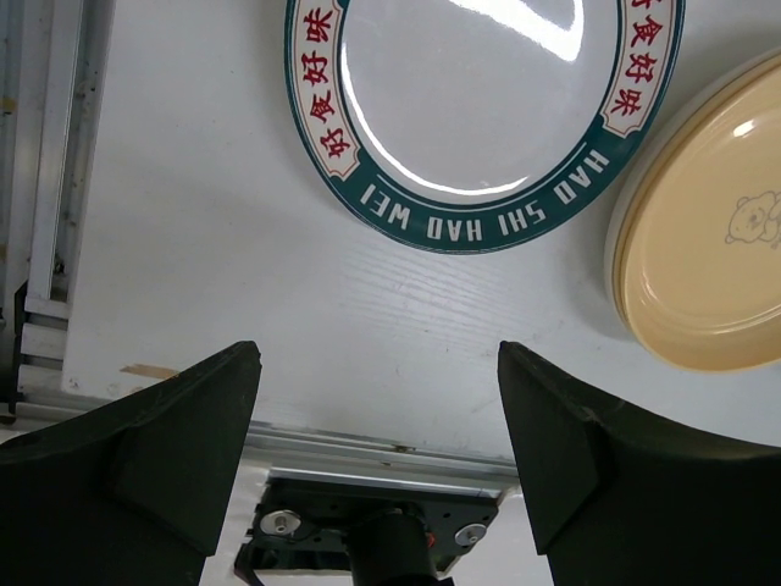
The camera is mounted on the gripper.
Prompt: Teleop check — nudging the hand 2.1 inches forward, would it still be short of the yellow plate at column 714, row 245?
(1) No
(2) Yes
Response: (2)

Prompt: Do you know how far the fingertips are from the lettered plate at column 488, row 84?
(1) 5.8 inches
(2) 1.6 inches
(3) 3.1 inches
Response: (1)

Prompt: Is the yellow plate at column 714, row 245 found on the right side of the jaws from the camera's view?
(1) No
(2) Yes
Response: (2)

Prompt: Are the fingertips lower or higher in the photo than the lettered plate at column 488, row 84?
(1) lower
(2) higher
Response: (1)

